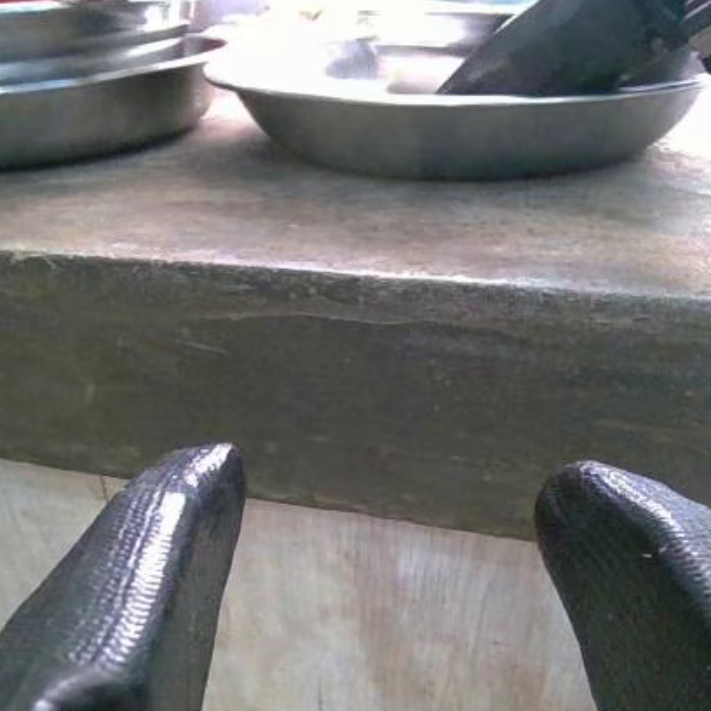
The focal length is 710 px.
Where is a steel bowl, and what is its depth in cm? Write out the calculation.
Position in the image: (318, 110)
Edges: (233, 92), (656, 139)
Apparent size = sqrt((656 - 233)**2 + (139 - 92)**2) = 426 px
Actual size ~ 14.4 cm
Distance from the camera = focal length * actual size / apparent size = 710 * 14.4 / 426 = 24.0 cm
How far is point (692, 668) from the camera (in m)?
0.065
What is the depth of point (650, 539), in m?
0.075
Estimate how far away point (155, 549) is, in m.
0.070
